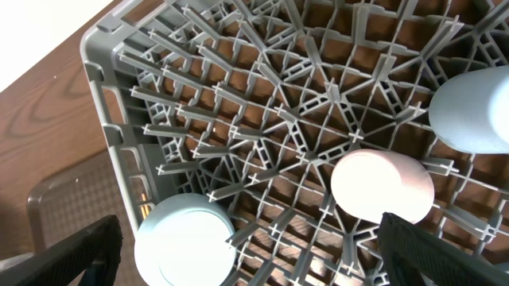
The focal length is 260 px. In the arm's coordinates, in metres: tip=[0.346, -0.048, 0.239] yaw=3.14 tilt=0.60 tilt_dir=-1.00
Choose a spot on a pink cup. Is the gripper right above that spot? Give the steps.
Pink cup: at (380, 181)
Going straight down, the gripper lands at: (319, 182)
Error right in the picture ≈ 0.057 m
Error up in the picture ≈ 0.011 m
Picture right, in the arm's axes = (cos(yaw), sin(yaw)) = (cos(3.14), sin(3.14)) = (-1.000, 0.002)
Picture up, in the arm's axes = (-sin(yaw), cos(yaw)) = (-0.002, -1.000)
Move = error right × picture right + error up × picture up = 0.057 × (-1.000, 0.002) + 0.011 × (-0.002, -1.000) = (-0.057, -0.011) m
Goal = tip + move = (0.346, -0.048) + (-0.057, -0.011) = (0.289, -0.059) m
Distance to move = √((-0.057)² + (-0.011)²) = 0.058 m
Lined up (within 0.02 m)? 0.058 ≥ 0.02, so no
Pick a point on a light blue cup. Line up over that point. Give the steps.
Light blue cup: at (469, 106)
Going straight down, the gripper lands at: (319, 182)
Error right in the picture ≈ 0.122 m
Error up in the picture ≈ 0.069 m
Picture right, in the arm's axes = (cos(yaw), sin(yaw)) = (cos(3.14), sin(3.14)) = (-1.000, 0.002)
Picture up, in the arm's axes = (-sin(yaw), cos(yaw)) = (-0.002, -1.000)
Move = error right × picture right + error up × picture up = 0.122 × (-1.000, 0.002) + 0.069 × (-0.002, -1.000) = (-0.122, -0.069) m
Goal = tip + move = (0.346, -0.048) + (-0.122, -0.069) = (0.224, -0.117) m
Distance to move = √((-0.122)² + (-0.069)²) = 0.140 m
Lined up to begin with (within 0.02 m)? 0.140 ≥ 0.02, so no
